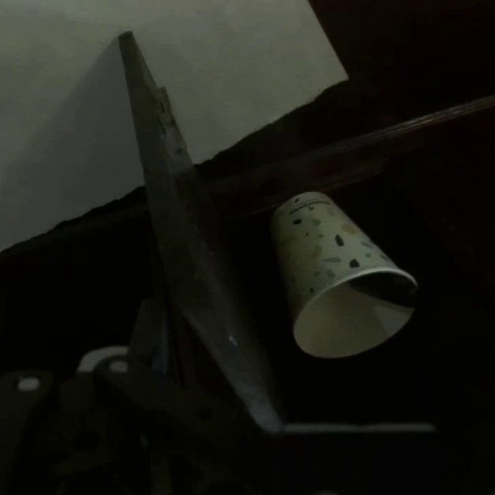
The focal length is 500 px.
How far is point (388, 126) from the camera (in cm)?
39.2
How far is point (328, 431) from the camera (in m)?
0.10
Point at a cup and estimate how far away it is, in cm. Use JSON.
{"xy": [331, 247], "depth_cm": 34.6}
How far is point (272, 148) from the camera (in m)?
0.39
